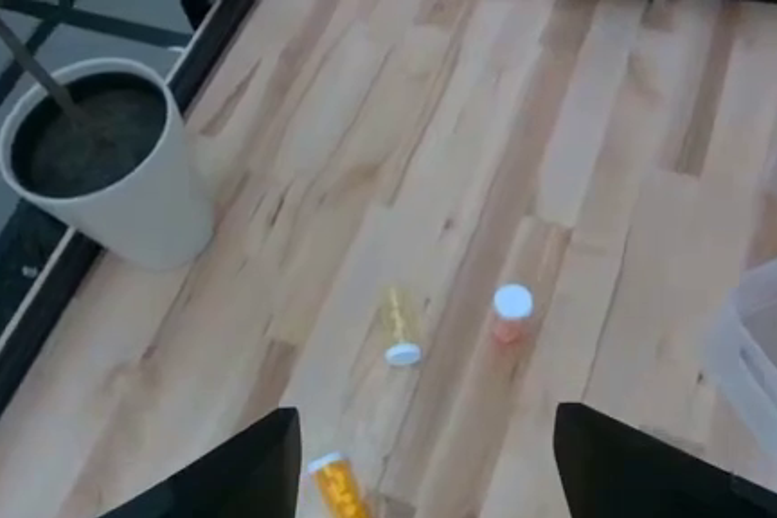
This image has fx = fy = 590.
If a reach ended at the amber bottle located at <342, 499> instead of the white cap located at <511, 315>, which way must the arm go to fix it, right or left? Right
If the robot finishes with the white cap located at <511, 315> and moves on to the amber bottle located at <342, 499>, is its sideways motion in the image to the left or right? Left
Suppose a haze effect is added that grows stronger toward the top of the picture; which of the yellowish bottle located at <401, 331> or the amber bottle located at <342, 499> looks hazier? The yellowish bottle
Cropping slivers off the image's lower edge, which object is lost sooner, the amber bottle located at <342, 499> or the yellowish bottle located at <401, 331>? The amber bottle
